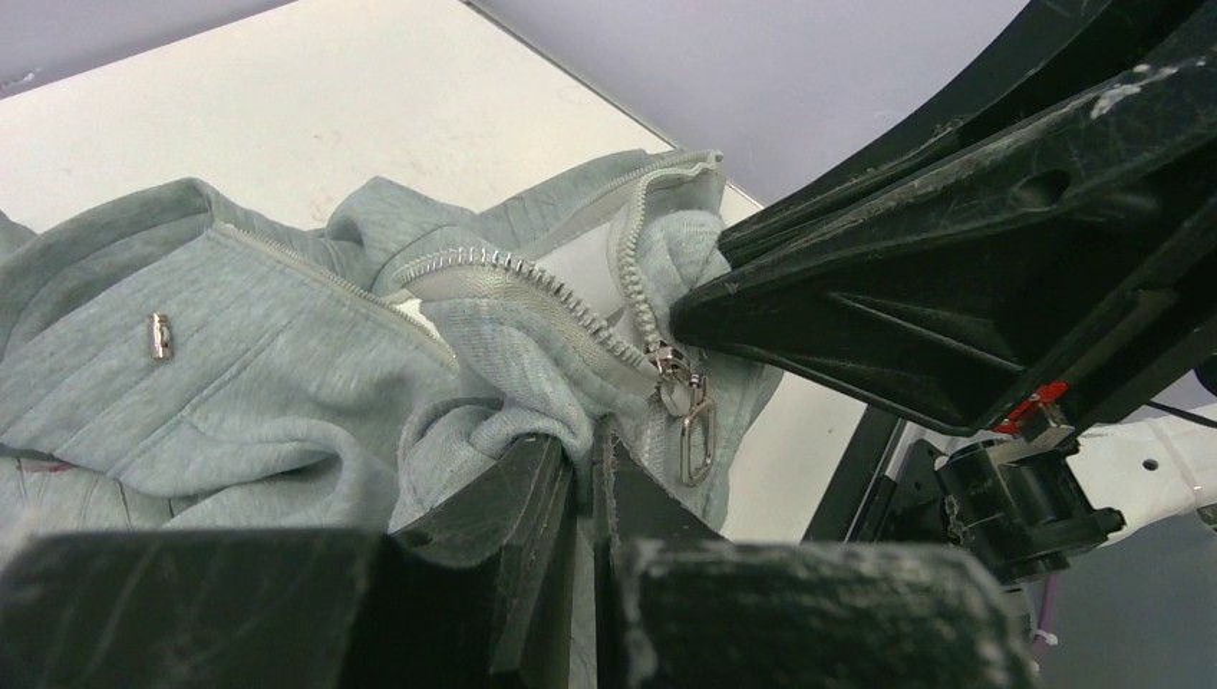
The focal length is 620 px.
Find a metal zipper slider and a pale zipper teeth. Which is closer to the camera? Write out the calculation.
Metal zipper slider: pixel (158, 322), depth ≈ 32.0 cm
Pale zipper teeth: pixel (256, 237), depth ≈ 35.5 cm
Compare the depths: 32.0 < 35.5
Closer: metal zipper slider
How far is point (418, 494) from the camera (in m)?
0.134
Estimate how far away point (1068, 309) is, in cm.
13.0
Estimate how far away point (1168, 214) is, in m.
0.113
